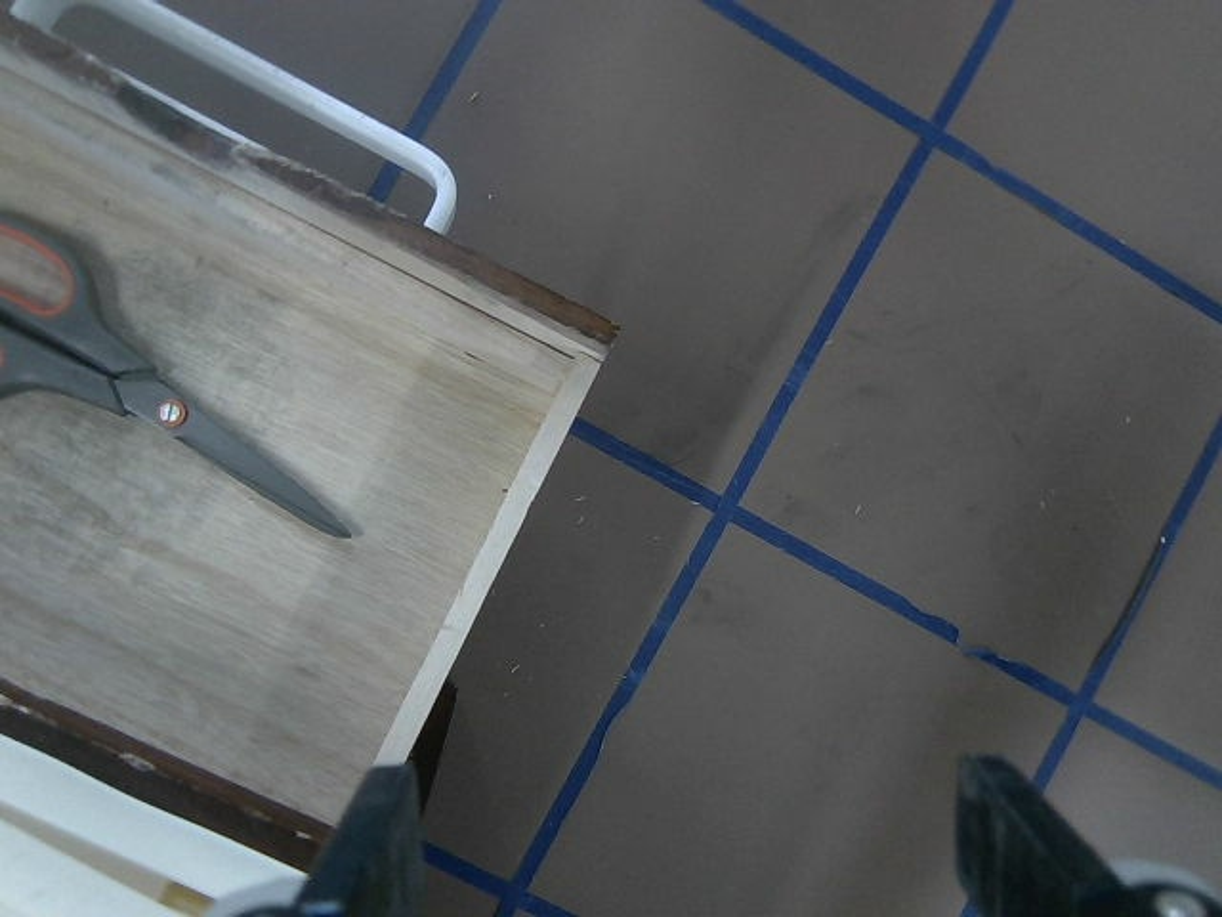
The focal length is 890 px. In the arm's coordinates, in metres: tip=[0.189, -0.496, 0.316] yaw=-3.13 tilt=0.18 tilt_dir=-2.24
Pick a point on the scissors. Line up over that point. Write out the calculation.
Scissors: at (58, 344)
Going straight down, the gripper lands at: (576, 592)
Error right in the picture ≈ -0.199 m
Error up in the picture ≈ 0.113 m
Picture right, in the arm's axes = (cos(yaw), sin(yaw)) = (cos(-3.13), sin(-3.13)) = (-1.000, -0.012)
Picture up, in the arm's axes = (-sin(yaw), cos(yaw)) = (0.012, -1.000)
Move = error right × picture right + error up × picture up = -0.199 × (-1.000, -0.012) + 0.113 × (0.012, -1.000) = (0.200, -0.111) m
Target = tip + move = (0.189, -0.496) + (0.200, -0.111) = (0.389, -0.607) m
Length of the move = √(0.200² + (-0.111)²) = 0.229 m
Lined up before the move (within 0.02 m)? 0.229 ≥ 0.02, so no
